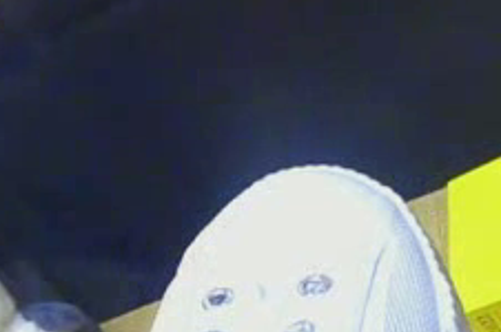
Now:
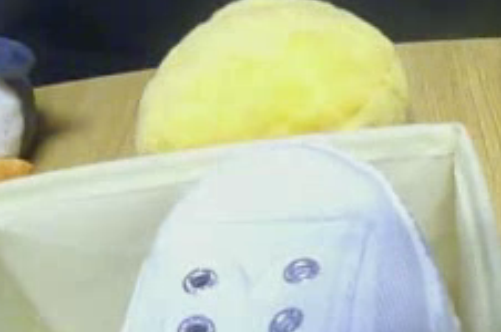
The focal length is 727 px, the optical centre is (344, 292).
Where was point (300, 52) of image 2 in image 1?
hidden
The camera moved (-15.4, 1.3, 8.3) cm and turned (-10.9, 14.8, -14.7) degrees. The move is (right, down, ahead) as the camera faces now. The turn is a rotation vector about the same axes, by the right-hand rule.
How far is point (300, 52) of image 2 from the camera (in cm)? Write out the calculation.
In image 1: hidden, so can't triangulate
Depth: about 37.8 cm
